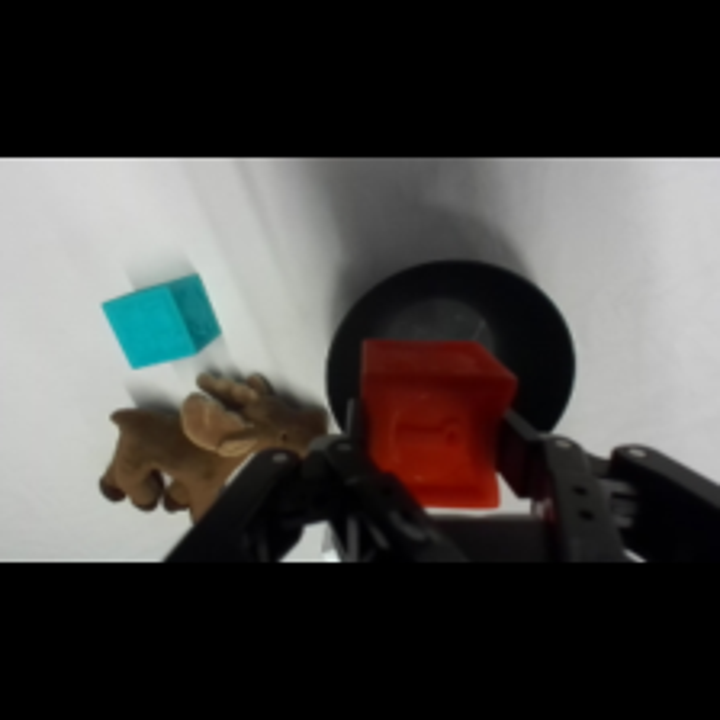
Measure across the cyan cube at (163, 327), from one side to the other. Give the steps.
True size ≈ 5.6 cm
Opposite edges: (150, 286), (174, 359)
Size in the image = √((174 - 150)² + (359 - 286)²) = 77 px
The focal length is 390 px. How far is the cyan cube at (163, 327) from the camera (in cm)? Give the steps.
Depth = focal length · true size / size in the image = 390 · 5.6 / 77 = 28.4 cm
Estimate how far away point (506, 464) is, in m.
0.137
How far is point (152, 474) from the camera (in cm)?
37.5
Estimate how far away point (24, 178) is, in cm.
30.7
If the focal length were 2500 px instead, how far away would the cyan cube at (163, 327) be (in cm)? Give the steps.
Depth = focal length · true size / size in the image = 2500 · 5.6 / 77 = 181.8 cm
